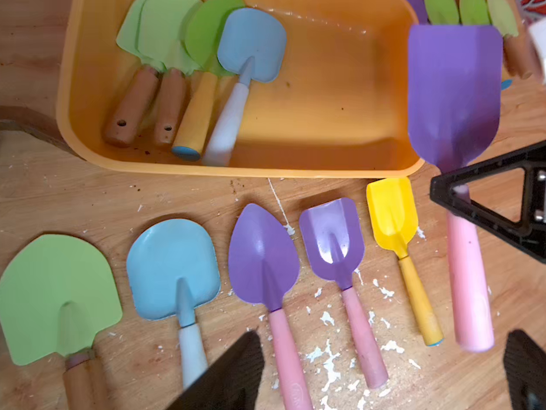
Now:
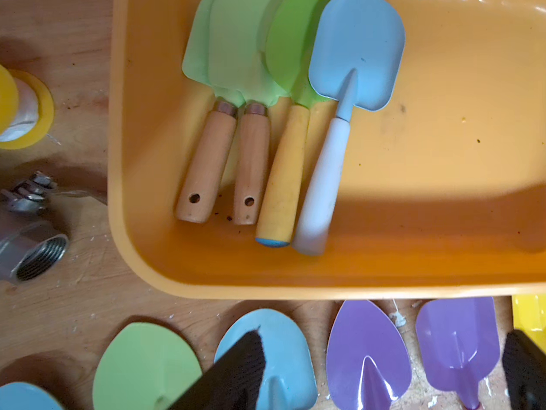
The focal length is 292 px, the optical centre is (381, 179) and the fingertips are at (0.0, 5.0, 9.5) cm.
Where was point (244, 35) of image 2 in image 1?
[168, 28]
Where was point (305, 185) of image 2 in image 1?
[214, 120]
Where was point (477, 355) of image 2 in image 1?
[348, 247]
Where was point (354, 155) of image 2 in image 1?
[251, 111]
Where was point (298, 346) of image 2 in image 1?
[205, 249]
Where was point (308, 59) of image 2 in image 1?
[217, 46]
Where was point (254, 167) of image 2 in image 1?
[173, 107]
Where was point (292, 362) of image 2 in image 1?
[199, 263]
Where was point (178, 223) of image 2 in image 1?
[106, 141]
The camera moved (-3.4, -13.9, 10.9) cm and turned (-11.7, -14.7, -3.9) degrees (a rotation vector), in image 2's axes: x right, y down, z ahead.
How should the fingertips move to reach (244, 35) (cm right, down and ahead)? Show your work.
In image 1: (168, 28)
Lens distortion: small, but non-square pixels can throw off triangulation
Estimated depth ≈ 22.8 cm
Right of the camera ≈ -10.7 cm
Down from the camera ≈ -10.5 cm
From the fingertips = (right, down, depth) − fingertips = (-10.7, -10.5, 22.8) − (0.0, 5.0, 9.5) = (-10.7, -15.5, 13.3) cm
Between the fingers? no
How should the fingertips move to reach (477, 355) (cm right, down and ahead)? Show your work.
In image 1: (348, 247)
Lens distortion: small
Corrected for the turn = (348, 247) rotated by (11.7, 14.7, 3.9) degrees = (421, 186)
Shift in y = 186 − 355 = -169 px
Pixels from centre = 186 − 179 = 7 px
Depth = (focal length × move down − pixels from centre × move ahead) ÷ shift = (292 × (-13.9) − 7 × 10.9) ÷ (-169) = (-4058.8 − 76.3) ÷ (-169) = -4135.1 ÷ (-169) = 24.5 cm
Right of the camera ≈ 8.1 cm
Down from the camera ≈ 13.8 cm
From the fingertips = (right, down, depth) − fingertips = (8.1, 13.8, 24.5) − (0.0, 5.0, 9.5) = (8.1, 8.8, 15.0) cm
Between the fingers? no
